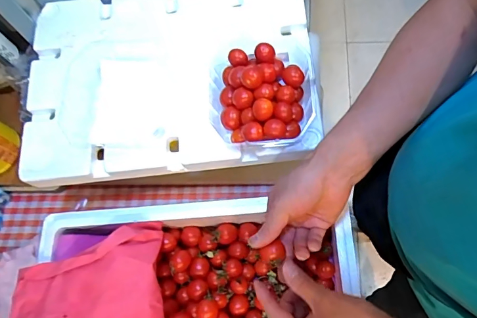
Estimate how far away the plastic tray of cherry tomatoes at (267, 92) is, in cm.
50.5
